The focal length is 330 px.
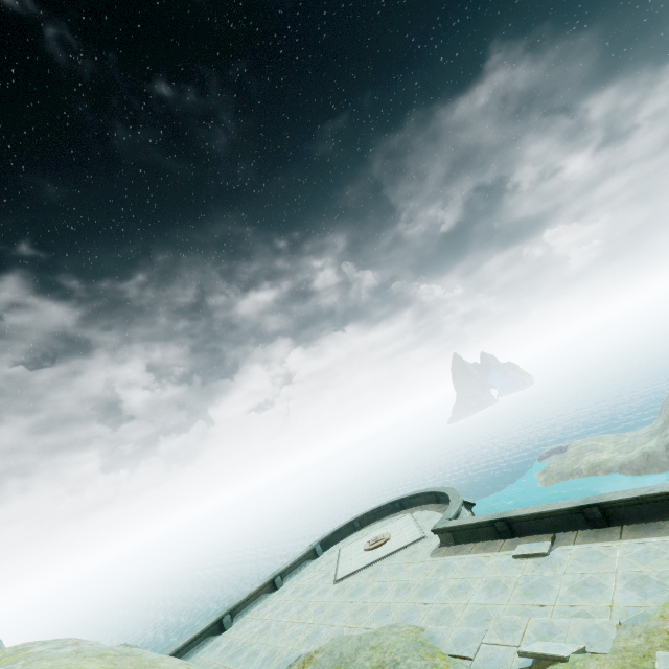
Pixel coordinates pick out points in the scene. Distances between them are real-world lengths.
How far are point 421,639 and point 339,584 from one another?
354 inches

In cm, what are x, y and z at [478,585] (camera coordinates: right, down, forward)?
(528, 924, 1230)

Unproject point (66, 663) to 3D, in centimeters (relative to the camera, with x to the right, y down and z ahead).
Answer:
(-983, 1205, 1226)

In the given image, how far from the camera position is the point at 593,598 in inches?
366

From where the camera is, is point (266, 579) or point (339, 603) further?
point (266, 579)

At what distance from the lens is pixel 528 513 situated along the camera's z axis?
13.9m

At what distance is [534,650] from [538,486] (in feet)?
159

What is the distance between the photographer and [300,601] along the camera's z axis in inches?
723

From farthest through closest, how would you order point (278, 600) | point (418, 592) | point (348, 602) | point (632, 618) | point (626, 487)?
point (626, 487) > point (278, 600) > point (348, 602) > point (418, 592) > point (632, 618)

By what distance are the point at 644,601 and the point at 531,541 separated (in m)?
4.95

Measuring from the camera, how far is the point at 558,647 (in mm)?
7859

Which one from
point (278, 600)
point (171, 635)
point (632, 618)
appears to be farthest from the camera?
point (171, 635)

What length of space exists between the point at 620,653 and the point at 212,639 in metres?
20.4

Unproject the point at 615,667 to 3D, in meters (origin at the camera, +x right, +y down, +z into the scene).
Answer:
(5.52, 6.54, 6.57)

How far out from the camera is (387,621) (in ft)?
42.0

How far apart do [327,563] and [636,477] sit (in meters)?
37.9

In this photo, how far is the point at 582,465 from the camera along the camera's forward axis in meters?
44.8

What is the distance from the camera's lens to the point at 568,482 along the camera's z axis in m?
44.6

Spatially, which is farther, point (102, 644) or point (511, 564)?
point (102, 644)

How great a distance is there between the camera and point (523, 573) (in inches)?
464

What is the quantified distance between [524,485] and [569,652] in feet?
168

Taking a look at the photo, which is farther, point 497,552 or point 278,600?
point 278,600

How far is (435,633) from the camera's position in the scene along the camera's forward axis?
10641mm
